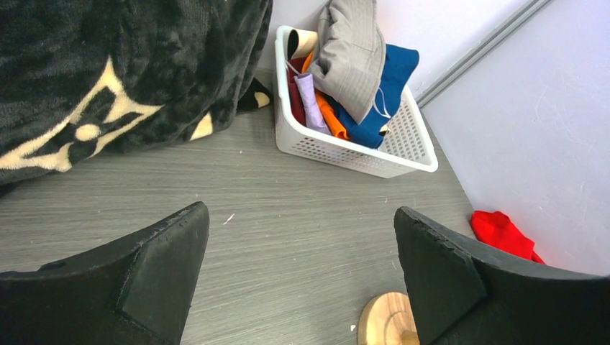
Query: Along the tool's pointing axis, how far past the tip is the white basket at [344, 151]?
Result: around 288 mm
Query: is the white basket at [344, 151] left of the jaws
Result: no
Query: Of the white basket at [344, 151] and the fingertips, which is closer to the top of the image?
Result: the white basket at [344, 151]
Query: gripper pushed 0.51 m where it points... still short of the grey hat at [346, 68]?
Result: no
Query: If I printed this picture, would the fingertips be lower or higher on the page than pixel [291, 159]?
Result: lower
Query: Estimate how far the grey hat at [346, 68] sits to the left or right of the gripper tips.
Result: right by 70 mm
